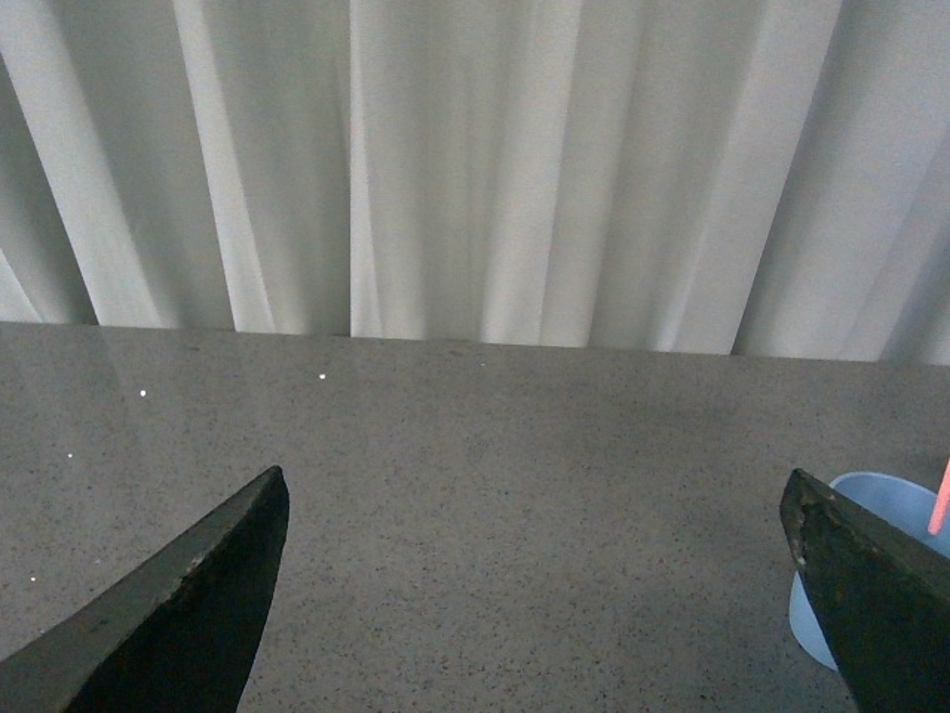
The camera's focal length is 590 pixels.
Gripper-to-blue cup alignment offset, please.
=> 24.2 cm right / 17.4 cm down
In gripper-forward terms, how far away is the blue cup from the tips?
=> 18.2 cm
